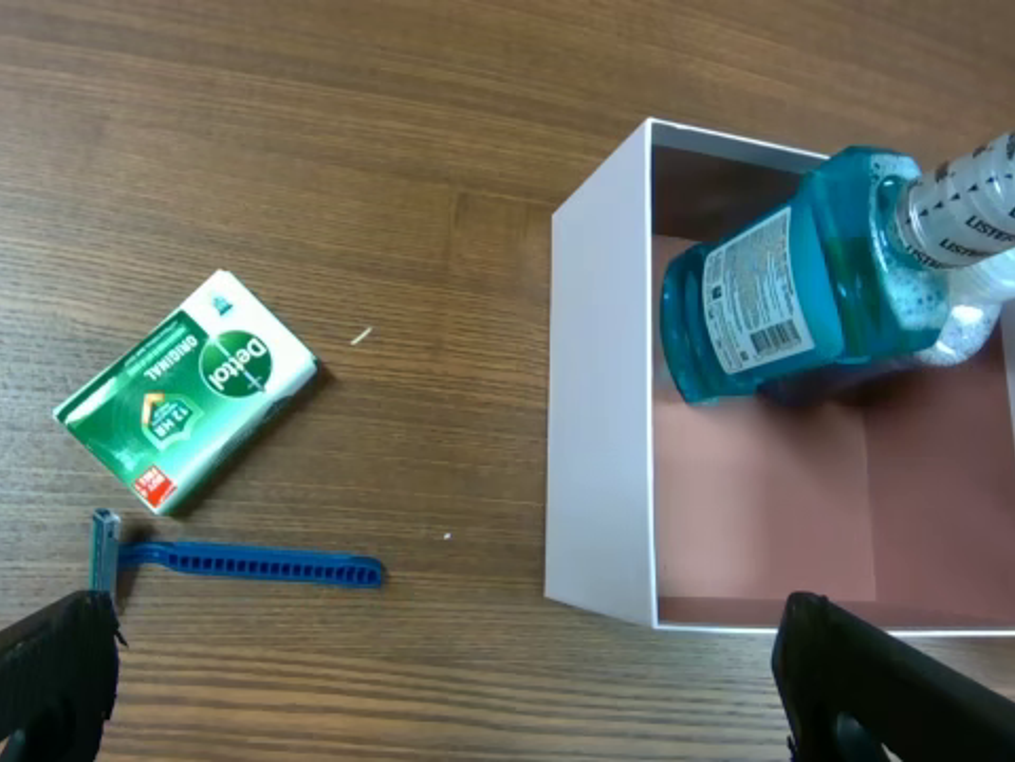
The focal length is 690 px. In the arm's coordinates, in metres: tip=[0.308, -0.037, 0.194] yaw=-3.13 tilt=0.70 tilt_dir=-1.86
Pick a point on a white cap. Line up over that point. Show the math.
White cap: at (1009, 274)
Going straight down, the gripper lands at: (327, 561)
Gap right in the picture ≈ 0.228 m
Gap up in the picture ≈ 0.103 m
Picture right, in the arm's axes = (cos(yaw), sin(yaw)) = (cos(-3.13), sin(-3.13)) = (-1.000, -0.012)
Picture up, in the arm's axes = (-sin(yaw), cos(yaw)) = (0.012, -1.000)
Move = gap right × picture right + gap up × picture up = 0.228 × (-1.000, -0.012) + 0.103 × (0.012, -1.000) = (-0.227, -0.106) m
New position = tip + move = (0.308, -0.037) + (-0.227, -0.106) = (0.081, -0.143) m
Length of the move = √((-0.227)² + (-0.106)²) = 0.251 m
Lined up already (within 0.02 m)? 0.251 ≥ 0.02, so no
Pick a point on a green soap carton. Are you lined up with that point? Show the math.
Green soap carton: at (174, 405)
Going straight down, the gripper lands at: (327, 561)
Gap right in the picture ≈ -0.062 m
Gap up in the picture ≈ 0.059 m
Picture right, in the arm's axes = (cos(yaw), sin(yaw)) = (cos(-3.13), sin(-3.13)) = (-1.000, -0.012)
Picture up, in the arm's axes = (-sin(yaw), cos(yaw)) = (0.012, -1.000)
Move = gap right × picture right + gap up × picture up = -0.062 × (-1.000, -0.012) + 0.059 × (0.012, -1.000) = (0.063, -0.058) m
New position = tip + move = (0.308, -0.037) + (0.063, -0.058) = (0.371, -0.095) m
Length of the move = √(0.063² + (-0.058)²) = 0.086 m
Lined up (within 0.02 m)? 0.086 ≥ 0.02, so no
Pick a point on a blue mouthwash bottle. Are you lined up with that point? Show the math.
Blue mouthwash bottle: at (798, 297)
Going straight down, the gripper lands at: (327, 561)
Gap right in the picture ≈ 0.164 m
Gap up in the picture ≈ 0.099 m
Picture right, in the arm's axes = (cos(yaw), sin(yaw)) = (cos(-3.13), sin(-3.13)) = (-1.000, -0.012)
Picture up, in the arm's axes = (-sin(yaw), cos(yaw)) = (0.012, -1.000)
Move = gap right × picture right + gap up × picture up = 0.164 × (-1.000, -0.012) + 0.099 × (0.012, -1.000) = (-0.163, -0.101) m
New position = tip + move = (0.308, -0.037) + (-0.163, -0.101) = (0.145, -0.138) m
Length of the move = √((-0.163)² + (-0.101)²) = 0.192 m
Lined up (within 0.02 m)? 0.192 ≥ 0.02, so no
